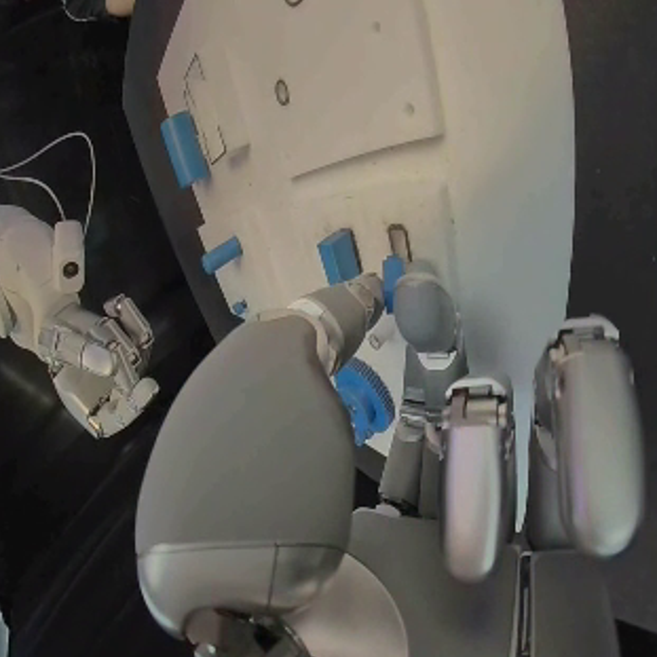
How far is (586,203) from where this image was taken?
2.79 inches

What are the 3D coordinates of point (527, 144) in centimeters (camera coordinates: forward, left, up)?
(7.8, -6.9, 5.5)

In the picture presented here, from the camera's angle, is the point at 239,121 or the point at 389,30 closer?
the point at 389,30

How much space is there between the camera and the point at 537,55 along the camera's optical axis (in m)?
0.060

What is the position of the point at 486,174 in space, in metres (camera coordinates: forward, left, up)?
(0.094, -0.061, 0.050)

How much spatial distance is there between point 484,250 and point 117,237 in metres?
1.208

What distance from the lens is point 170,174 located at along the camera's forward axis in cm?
40.1

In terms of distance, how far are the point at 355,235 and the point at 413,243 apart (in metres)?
0.036

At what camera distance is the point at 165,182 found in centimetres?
43.5

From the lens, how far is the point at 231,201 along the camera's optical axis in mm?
264

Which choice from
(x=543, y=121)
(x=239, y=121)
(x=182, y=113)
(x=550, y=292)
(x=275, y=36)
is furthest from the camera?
(x=182, y=113)

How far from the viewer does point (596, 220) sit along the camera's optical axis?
0.070m

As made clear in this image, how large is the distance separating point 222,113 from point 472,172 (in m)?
0.179

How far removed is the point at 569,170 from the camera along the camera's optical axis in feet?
0.230

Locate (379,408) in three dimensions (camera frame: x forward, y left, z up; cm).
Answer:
(21.4, -3.9, -5.0)

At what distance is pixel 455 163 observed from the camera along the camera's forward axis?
0.102 meters

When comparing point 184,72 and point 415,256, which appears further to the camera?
point 184,72

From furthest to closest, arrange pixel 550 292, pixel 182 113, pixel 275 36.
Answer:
pixel 182 113 → pixel 275 36 → pixel 550 292

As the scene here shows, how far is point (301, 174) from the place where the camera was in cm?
16.5

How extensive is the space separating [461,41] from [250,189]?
191 millimetres

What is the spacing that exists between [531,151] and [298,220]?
0.147m

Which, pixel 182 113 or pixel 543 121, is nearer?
pixel 543 121

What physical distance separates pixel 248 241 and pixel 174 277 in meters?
1.002
